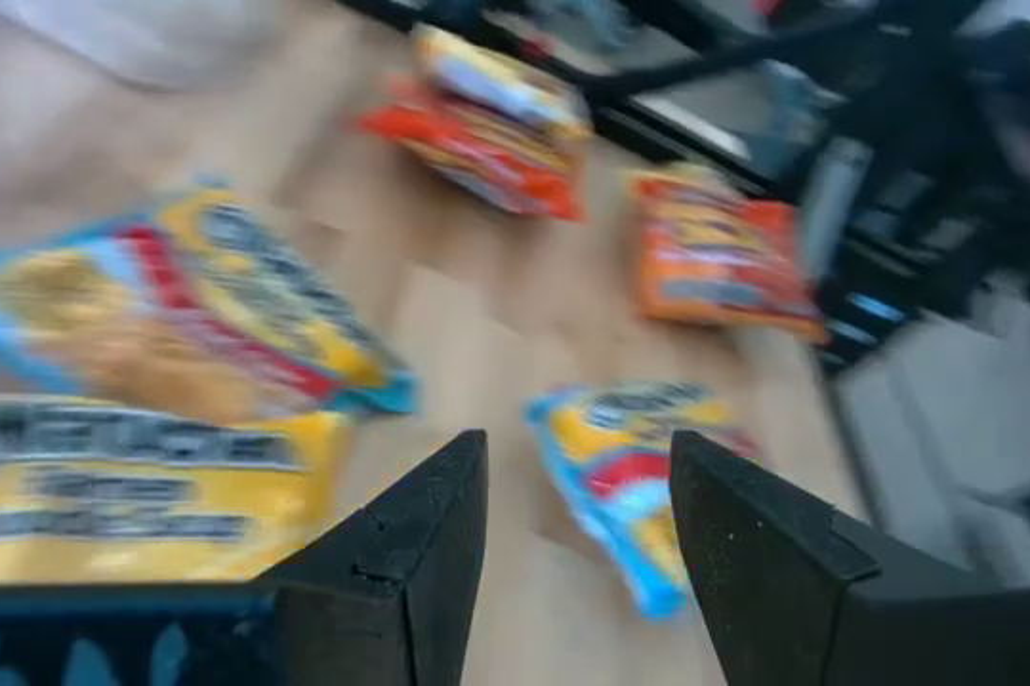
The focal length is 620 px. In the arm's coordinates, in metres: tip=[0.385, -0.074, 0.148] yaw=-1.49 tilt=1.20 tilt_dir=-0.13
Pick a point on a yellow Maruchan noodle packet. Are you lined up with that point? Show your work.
Yellow Maruchan noodle packet: pixel (75, 488)
Going straight down, the gripper lands: below the image
Gap right in the image ≈ -0.091 m
Gap up in the image ≈ 0.023 m
Image right, in the arm's axes = (cos(yaw), sin(yaw)) = (cos(-1.49), sin(-1.49)) = (0.081, -0.997)
Image up, in the arm's axes = (-sin(yaw), cos(yaw)) = (0.997, 0.081)
Move = gap right * image right + gap up * image up = -0.091 * (0.081, -0.997) + 0.023 * (0.997, 0.081) = (0.016, 0.093) m
New position = tip + move = (0.385, -0.074) + (0.016, 0.093) = (0.401, 0.019) m
Length of the move = sqrt(0.016^2 + 0.093^2) = 0.094 m
Lined up (within 0.02 m)? 0.094 >= 0.02, so no
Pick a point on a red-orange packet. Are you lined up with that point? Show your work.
Red-orange packet: pixel (720, 277)
Going straight down, the gripper lands: below the image
Gap right in the image ≈ 0.185 m
Gap up in the image ≈ 0.267 m
Image right, in the arm's axes = (cos(yaw), sin(yaw)) = (cos(-1.49), sin(-1.49)) = (0.081, -0.997)
Image up, in the arm's axes = (-sin(yaw), cos(yaw)) = (0.997, 0.081)
Move = gap right * image right + gap up * image up = 0.185 * (0.081, -0.997) + 0.267 * (0.997, 0.081) = (0.281, -0.163) m
New position = tip + move = (0.385, -0.074) + (0.281, -0.163) = (0.666, -0.237) m
Length of the move = sqrt(0.281^2 + (-0.163)^2) = 0.325 m
Lined up (within 0.02 m)? 0.325 >= 0.02, so no
